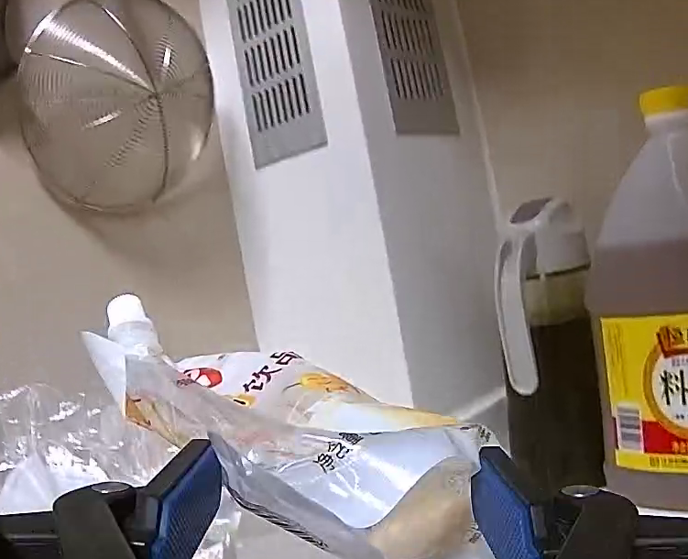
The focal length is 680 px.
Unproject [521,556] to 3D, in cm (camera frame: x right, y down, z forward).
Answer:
(2.7, 4.2, 9.6)

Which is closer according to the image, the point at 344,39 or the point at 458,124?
the point at 344,39

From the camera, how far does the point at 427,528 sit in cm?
12.2

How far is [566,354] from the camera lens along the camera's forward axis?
0.43 m

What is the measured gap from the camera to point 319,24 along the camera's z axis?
0.47 meters

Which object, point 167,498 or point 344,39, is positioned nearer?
point 167,498

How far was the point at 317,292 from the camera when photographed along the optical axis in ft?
1.67

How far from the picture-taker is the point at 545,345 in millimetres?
428

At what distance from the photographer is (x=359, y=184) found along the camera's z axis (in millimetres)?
468

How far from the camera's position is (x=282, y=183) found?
51.4 cm

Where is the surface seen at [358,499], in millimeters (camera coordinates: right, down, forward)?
(3, 40, 121)

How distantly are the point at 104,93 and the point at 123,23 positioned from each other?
0.172ft

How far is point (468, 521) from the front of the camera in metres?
0.13

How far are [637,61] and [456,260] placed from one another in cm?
20.5

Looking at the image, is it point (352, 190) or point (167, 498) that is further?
point (352, 190)

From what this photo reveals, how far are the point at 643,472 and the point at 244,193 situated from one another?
0.36m

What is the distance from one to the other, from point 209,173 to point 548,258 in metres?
0.27

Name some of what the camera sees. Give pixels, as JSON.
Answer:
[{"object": "clear spouted pouch", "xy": [354, 463]}]
